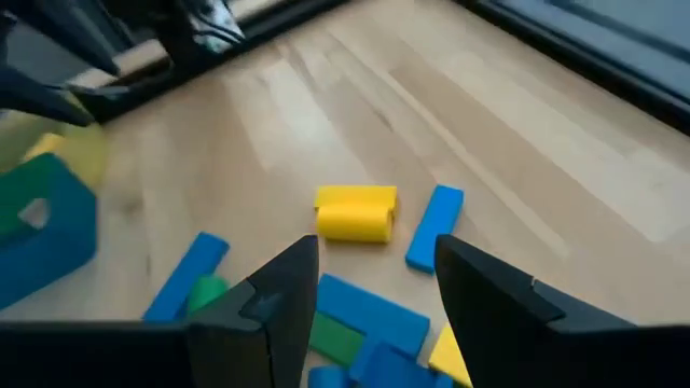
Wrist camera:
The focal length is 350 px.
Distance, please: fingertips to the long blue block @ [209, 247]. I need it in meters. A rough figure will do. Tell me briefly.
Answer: About 0.26 metres.
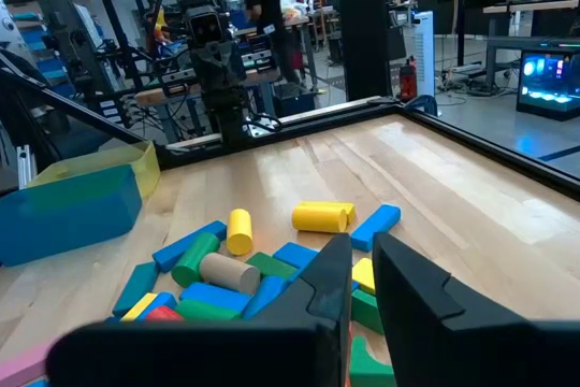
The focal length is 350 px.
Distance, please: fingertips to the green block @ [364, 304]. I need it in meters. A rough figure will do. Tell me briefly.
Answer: About 0.18 metres.
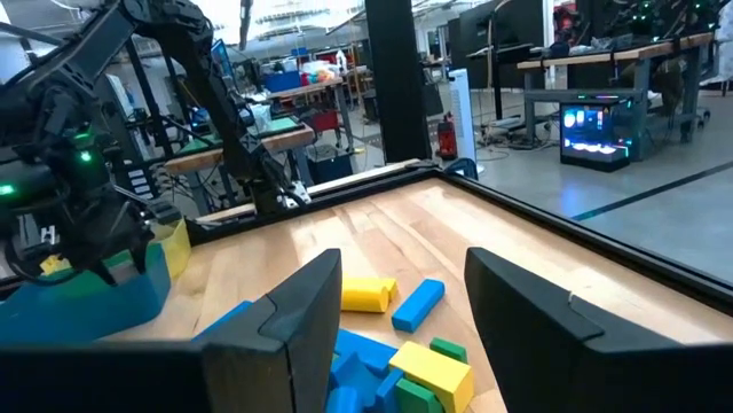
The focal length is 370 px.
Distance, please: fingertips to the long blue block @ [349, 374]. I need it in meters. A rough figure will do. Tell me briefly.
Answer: About 0.24 metres.
